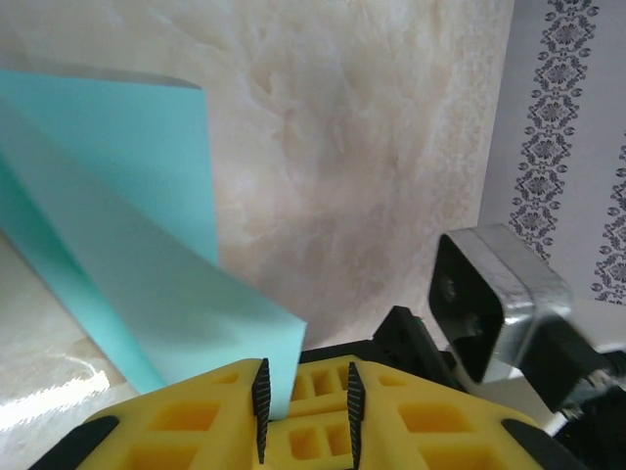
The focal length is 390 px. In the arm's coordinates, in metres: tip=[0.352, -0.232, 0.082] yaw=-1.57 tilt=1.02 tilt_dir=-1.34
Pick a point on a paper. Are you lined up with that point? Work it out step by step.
Paper: at (110, 161)
Where the gripper would land if it went straight down: (171, 324)
Error right in the image ≈ -0.005 m
Error up in the image ≈ 0.051 m
Image right, in the arm's axes = (cos(yaw), sin(yaw)) = (cos(-1.57), sin(-1.57)) = (0.001, -1.000)
Image up, in the arm's axes = (-sin(yaw), cos(yaw)) = (1.000, 0.001)
Move = error right × image right + error up × image up = -0.005 × (0.001, -1.000) + 0.051 × (1.000, 0.001) = (0.051, 0.005) m
Goal = tip + move = (0.352, -0.232) + (0.051, 0.005) = (0.403, -0.227) m
Distance to move = √(0.051² + 0.005²) = 0.051 m
Lined up (within 0.02 m)? 0.051 ≥ 0.02, so no
